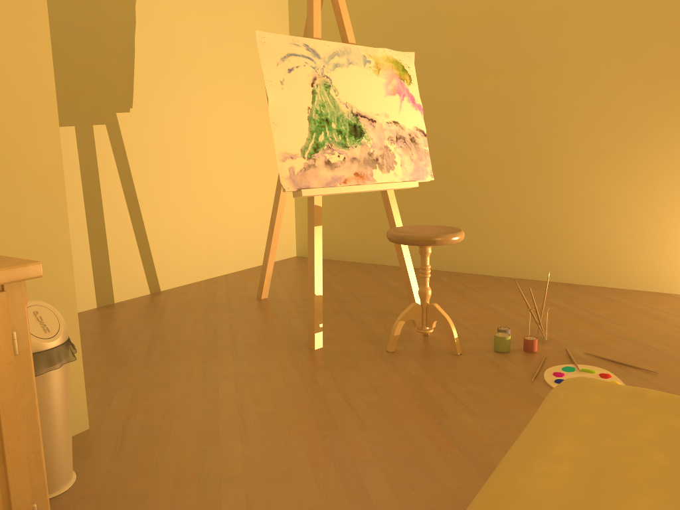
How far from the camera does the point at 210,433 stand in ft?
6.36

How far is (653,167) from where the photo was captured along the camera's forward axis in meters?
3.59

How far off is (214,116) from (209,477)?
3106mm

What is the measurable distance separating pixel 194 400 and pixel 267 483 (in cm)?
67

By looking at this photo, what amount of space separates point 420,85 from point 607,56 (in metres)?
1.27

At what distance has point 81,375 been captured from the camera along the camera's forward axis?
1.95m

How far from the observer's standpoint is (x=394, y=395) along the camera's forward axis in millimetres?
2210

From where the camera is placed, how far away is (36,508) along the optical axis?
1115mm

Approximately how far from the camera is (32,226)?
5.80 ft

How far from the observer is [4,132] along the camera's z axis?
1681 millimetres

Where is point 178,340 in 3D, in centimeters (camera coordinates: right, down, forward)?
(-80, 42, 292)

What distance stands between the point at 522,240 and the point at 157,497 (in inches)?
125

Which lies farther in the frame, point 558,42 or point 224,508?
point 558,42

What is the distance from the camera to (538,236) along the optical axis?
403cm

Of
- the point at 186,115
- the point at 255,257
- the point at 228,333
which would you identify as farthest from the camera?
the point at 255,257

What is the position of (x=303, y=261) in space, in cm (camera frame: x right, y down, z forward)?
(-30, 5, 496)

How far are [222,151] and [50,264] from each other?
8.68ft

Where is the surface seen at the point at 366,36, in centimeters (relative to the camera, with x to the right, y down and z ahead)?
(21, -167, 451)

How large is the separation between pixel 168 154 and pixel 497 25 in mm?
2375

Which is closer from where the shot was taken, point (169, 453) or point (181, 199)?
point (169, 453)

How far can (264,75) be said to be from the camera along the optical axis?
8.52ft

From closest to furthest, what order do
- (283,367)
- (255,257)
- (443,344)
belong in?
(283,367) → (443,344) → (255,257)

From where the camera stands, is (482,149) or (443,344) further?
(482,149)
